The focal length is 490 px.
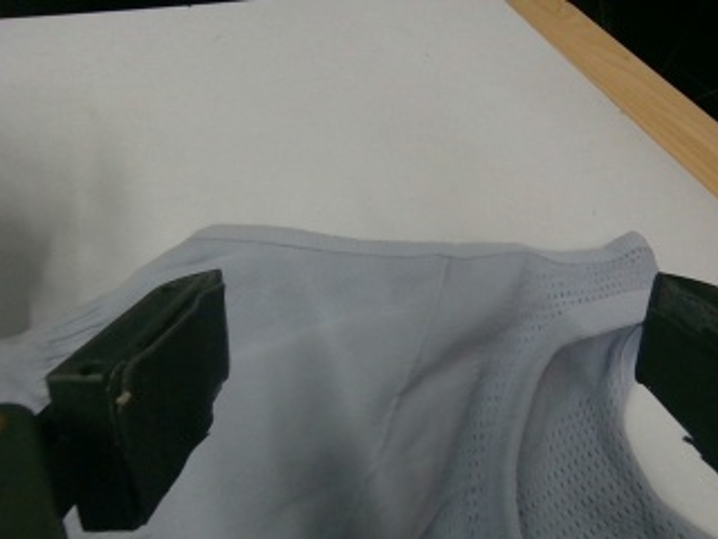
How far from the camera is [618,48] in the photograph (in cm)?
41.7

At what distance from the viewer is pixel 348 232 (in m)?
0.24

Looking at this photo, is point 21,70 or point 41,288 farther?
point 21,70

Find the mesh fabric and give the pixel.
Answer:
(380, 382)

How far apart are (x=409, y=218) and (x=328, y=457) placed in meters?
0.13

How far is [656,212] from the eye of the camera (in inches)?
10.47

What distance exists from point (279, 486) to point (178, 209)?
147 millimetres

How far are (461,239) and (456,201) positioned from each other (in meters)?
0.03

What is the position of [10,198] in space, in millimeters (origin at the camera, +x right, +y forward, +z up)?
(-168, 243, 34)

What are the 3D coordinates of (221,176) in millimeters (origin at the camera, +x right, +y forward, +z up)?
(-72, 261, 49)

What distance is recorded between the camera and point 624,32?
1360mm

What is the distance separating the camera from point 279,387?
167 millimetres

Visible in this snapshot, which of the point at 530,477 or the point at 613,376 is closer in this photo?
the point at 530,477

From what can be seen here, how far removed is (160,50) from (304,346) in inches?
10.15

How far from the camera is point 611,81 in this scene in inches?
15.02

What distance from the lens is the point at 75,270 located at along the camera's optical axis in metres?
0.22

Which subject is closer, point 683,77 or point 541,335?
point 541,335

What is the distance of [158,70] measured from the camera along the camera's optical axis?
0.31 meters
